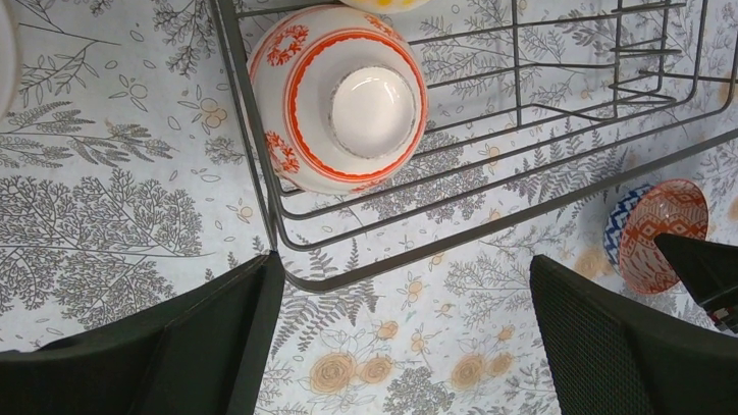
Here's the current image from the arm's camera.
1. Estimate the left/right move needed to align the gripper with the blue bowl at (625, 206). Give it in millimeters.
212 to the right
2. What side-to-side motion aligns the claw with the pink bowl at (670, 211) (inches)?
10.6 to the right
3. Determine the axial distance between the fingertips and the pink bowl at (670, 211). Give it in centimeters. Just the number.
19.9
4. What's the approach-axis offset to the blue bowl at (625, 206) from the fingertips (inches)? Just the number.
7.5
